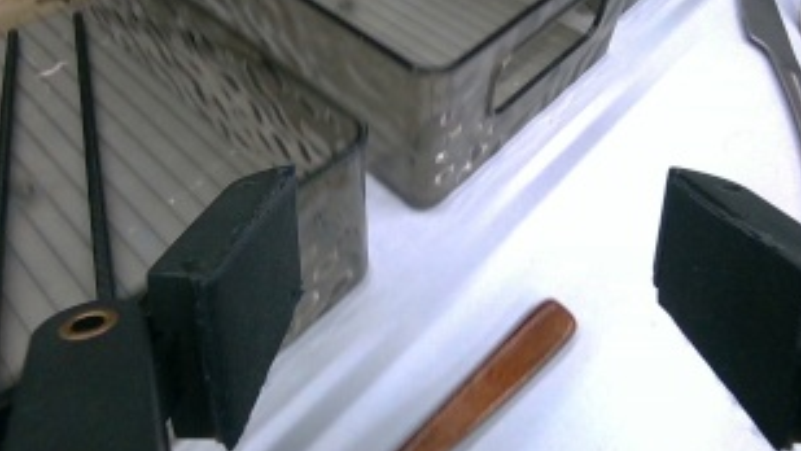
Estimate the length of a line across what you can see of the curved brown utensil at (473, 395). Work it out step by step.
Physical span ~ 1.3 cm
Opposite edges: (461, 383), (490, 412)
Span in the image = sqrt((490 - 461)**2 + (412 - 383)**2) = 41 px
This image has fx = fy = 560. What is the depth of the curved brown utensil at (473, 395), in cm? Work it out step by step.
Depth = focal length * physical span / span in the image = 560 * 1.3 / 41 = 17.8 cm
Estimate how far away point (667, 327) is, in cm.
20.5
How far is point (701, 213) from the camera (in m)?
0.083
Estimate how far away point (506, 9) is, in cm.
32.0
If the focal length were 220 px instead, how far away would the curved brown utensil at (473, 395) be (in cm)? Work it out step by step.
Depth = focal length * physical span / span in the image = 220 * 1.3 / 41 = 7.0 cm
